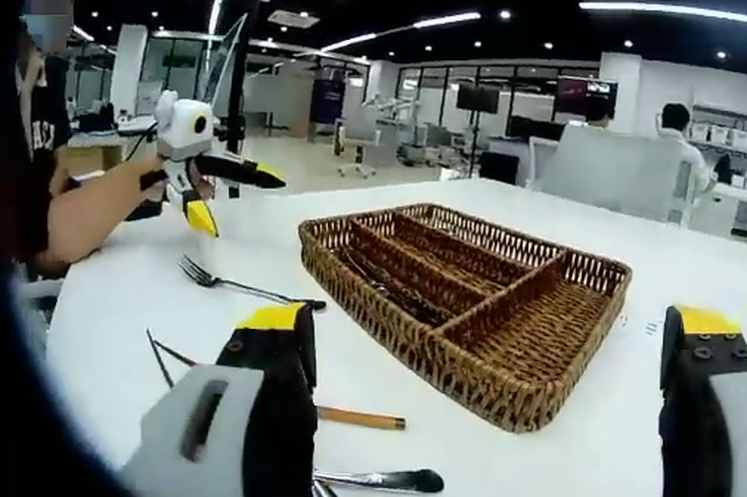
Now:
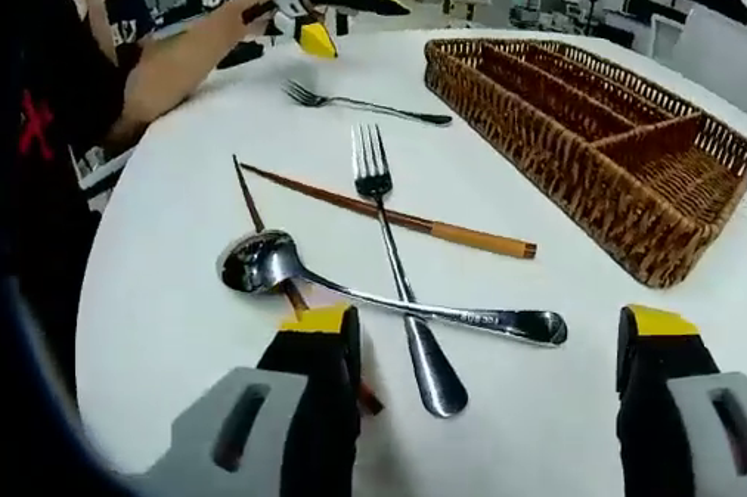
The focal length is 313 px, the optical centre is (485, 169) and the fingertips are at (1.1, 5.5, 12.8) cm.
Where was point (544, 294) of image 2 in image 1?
[416, 456]
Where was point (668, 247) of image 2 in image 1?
[519, 405]
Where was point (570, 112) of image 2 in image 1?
[431, 286]
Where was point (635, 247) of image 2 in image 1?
[493, 407]
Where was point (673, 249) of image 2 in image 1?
[525, 406]
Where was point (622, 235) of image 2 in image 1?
[480, 399]
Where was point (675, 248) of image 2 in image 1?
[526, 405]
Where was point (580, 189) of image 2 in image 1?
[436, 367]
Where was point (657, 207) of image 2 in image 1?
[498, 379]
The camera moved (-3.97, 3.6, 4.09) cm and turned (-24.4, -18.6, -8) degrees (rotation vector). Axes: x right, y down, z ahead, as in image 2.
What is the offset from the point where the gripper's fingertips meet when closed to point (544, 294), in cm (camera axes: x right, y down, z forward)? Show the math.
Same point in image 1: (416, 456)
Lens distortion: too large to triangulate
Depth ~ 15.7 cm
Right of the camera ~ 3.1 cm
Down from the camera ~ 6.7 cm
From the fingertips = (right, down, depth) - fingertips = (3.1, 6.7, 15.7) - (1.1, 5.5, 12.8) = (2.0, 1.2, 2.9) cm
Would closing now pinch that exact spot? no
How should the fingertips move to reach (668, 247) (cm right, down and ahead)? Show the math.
Same point in image 1: (519, 405)
Lens distortion: too large to triangulate
Depth ~ 14.6 cm
Right of the camera ~ 9.9 cm
Down from the camera ~ 4.2 cm
From the fingertips = (right, down, depth) - fingertips = (9.9, 4.2, 14.6) - (1.1, 5.5, 12.8) = (8.8, -1.3, 1.8) cm
Would closing now pinch that exact spot? no
